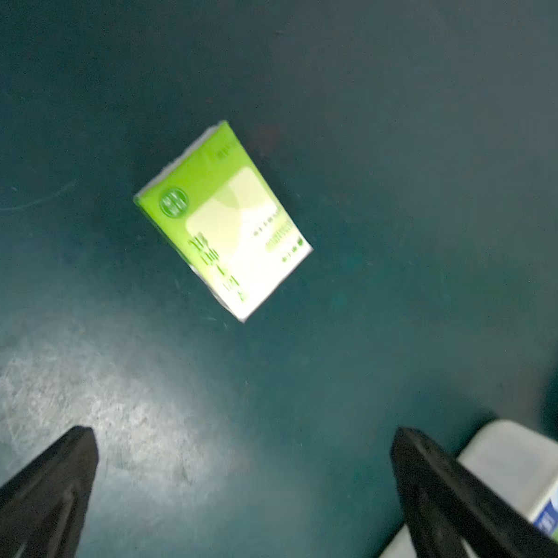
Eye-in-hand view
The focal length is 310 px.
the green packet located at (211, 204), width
2.0 inches wide.
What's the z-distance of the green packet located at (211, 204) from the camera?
It's 5.5 inches away.
